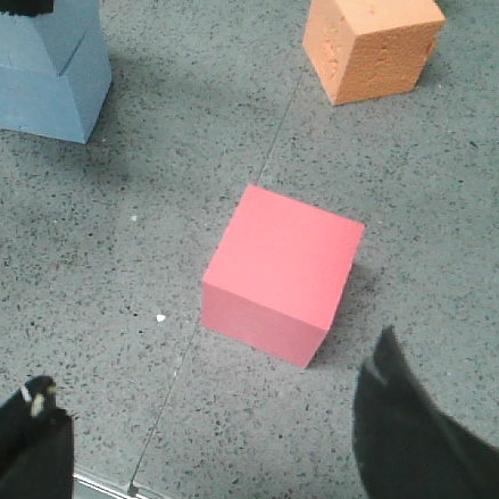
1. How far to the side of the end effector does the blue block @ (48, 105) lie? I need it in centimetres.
Should be 9.6 cm to the left.
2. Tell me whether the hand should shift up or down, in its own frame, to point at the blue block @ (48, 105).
The gripper should go up.
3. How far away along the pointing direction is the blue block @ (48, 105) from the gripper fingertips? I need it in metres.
Something like 0.257 m.
